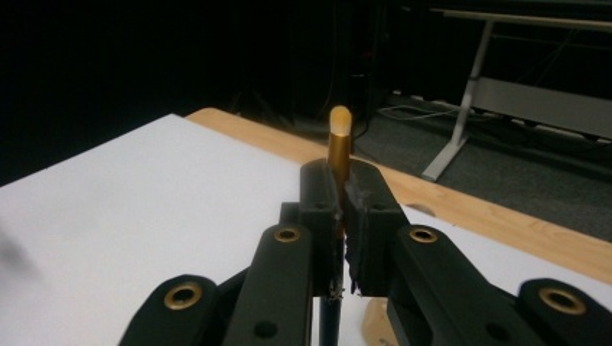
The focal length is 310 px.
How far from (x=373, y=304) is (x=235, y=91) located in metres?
1.534

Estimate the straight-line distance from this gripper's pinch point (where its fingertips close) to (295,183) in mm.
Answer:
372

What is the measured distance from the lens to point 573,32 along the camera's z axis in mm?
1344

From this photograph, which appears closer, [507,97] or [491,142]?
[507,97]

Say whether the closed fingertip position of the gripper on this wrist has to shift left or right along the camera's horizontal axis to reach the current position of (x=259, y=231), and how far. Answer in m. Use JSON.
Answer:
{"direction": "left", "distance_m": 0.069}

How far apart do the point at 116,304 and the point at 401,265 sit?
1.186 feet

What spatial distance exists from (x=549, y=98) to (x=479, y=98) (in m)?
0.271

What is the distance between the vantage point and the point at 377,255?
0.078m

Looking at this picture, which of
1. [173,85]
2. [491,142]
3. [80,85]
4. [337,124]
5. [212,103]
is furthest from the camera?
[491,142]

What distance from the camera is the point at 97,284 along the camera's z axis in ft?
1.143

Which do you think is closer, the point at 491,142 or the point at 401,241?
the point at 401,241

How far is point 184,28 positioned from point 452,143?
1428 mm

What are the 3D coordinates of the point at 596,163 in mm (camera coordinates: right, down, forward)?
(1461, -45, 1563)

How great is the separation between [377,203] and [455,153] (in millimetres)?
1735

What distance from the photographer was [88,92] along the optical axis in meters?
1.054

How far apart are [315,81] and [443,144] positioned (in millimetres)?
797

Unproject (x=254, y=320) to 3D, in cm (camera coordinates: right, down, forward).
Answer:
(-0.8, 2.3, 4.9)

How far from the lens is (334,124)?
0.312ft

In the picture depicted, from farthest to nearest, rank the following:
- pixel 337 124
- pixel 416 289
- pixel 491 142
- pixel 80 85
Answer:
1. pixel 491 142
2. pixel 80 85
3. pixel 337 124
4. pixel 416 289

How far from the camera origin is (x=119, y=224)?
0.424 m

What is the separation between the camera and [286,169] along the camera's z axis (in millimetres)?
515

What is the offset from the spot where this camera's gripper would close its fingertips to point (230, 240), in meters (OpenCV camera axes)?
(-0.104, 0.079, 0.284)

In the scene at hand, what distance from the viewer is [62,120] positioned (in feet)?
3.284

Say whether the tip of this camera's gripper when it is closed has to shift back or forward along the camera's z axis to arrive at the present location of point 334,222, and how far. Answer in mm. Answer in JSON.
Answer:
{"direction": "back", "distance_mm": 35}

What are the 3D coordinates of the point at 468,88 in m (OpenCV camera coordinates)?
(0.781, -0.403, 1.497)

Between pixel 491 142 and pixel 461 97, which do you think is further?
pixel 461 97

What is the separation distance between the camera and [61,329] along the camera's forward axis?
1.012 feet
